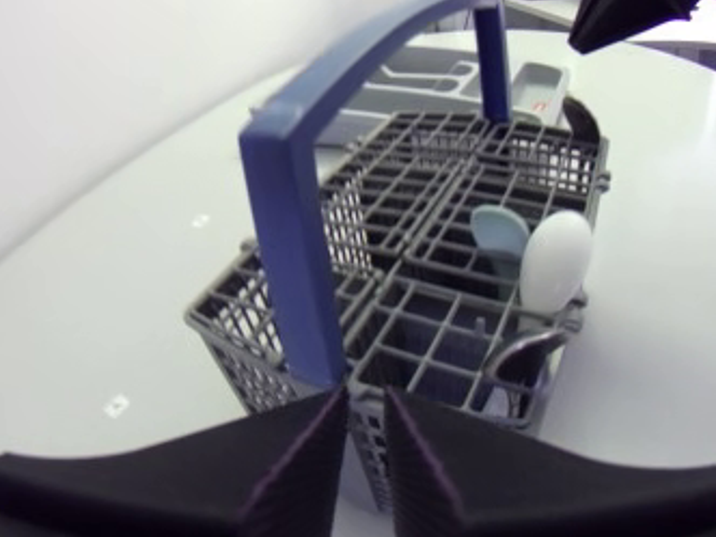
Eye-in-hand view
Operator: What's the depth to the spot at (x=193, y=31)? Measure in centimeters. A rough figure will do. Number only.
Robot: 72
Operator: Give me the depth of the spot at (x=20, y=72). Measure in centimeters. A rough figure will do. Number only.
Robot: 49
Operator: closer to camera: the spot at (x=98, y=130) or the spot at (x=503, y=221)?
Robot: spot at (x=503, y=221)
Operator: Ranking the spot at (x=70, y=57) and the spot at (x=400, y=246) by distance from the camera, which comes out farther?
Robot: spot at (x=70, y=57)
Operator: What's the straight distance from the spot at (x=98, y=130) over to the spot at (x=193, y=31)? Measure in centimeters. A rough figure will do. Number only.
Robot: 24
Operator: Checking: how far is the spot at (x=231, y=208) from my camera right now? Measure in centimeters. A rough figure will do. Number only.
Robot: 51
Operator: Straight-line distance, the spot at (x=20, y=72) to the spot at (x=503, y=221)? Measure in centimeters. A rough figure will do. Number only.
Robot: 63
